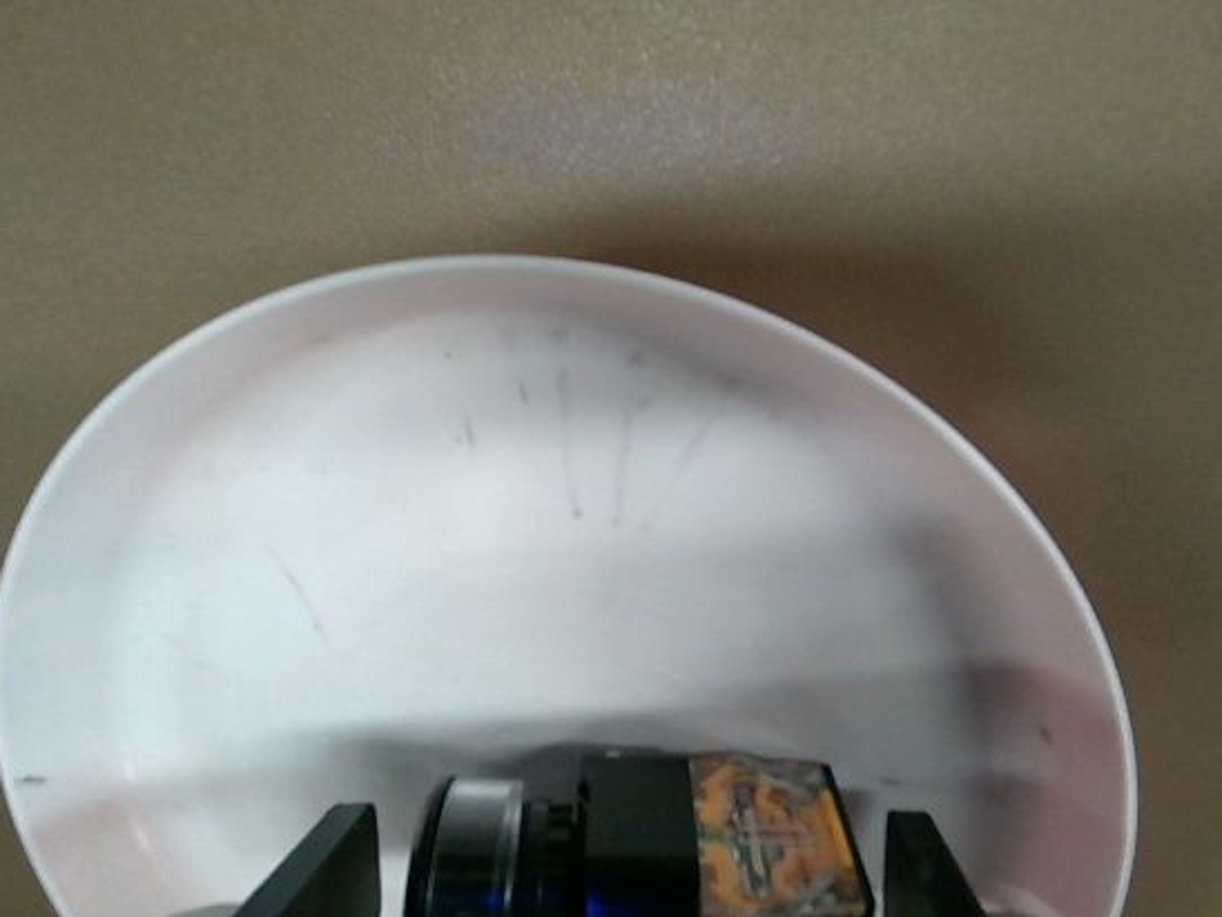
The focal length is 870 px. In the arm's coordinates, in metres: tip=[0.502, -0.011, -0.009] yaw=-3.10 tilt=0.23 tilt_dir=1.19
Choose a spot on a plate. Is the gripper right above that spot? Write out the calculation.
Plate: at (420, 523)
Spot straight below the gripper: (639, 831)
Gap right in the image ≈ -0.033 m
Gap up in the image ≈ 0.064 m
Image right, in the arm's axes = (cos(yaw), sin(yaw)) = (cos(-3.10), sin(-3.10)) = (-0.999, -0.042)
Image up, in the arm's axes = (-sin(yaw), cos(yaw)) = (0.042, -0.999)
Move = gap right × image right + gap up × image up = -0.033 × (-0.999, -0.042) + 0.064 × (0.042, -0.999) = (0.036, -0.063) m
New position = tip + move = (0.502, -0.011) + (0.036, -0.063) = (0.538, -0.074) m
Length of the move = √(0.036² + (-0.063)²) = 0.073 m
Lined up (within 0.02 m)? 0.073 ≥ 0.02, so no
